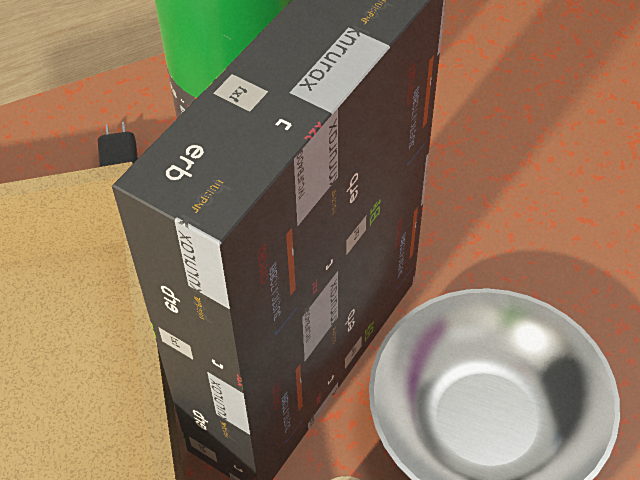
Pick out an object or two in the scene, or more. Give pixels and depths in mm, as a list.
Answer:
- bowl (493, 391): 681 mm

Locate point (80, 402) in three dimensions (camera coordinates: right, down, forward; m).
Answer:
(-0.157, 0.106, 0.682)

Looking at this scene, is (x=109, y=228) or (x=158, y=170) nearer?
(x=158, y=170)

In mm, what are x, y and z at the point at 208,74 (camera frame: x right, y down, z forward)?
(-65, -96, 607)

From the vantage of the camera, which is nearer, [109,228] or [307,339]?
[307,339]

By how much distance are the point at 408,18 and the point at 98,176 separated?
28.5 cm

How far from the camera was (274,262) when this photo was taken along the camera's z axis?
48.3 centimetres

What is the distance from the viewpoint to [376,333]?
709mm

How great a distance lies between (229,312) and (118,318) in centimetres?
27.3

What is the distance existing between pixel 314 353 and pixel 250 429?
0.064m

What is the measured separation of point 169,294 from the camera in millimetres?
491

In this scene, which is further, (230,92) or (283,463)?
(283,463)

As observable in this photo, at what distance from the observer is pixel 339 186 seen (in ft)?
1.680

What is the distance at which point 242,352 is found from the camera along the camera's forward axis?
1.645 feet

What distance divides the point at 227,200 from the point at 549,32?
524 millimetres

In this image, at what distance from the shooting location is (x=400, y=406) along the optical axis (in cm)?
66.4

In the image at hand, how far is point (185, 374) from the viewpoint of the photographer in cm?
56.0

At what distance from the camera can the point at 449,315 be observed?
2.258ft
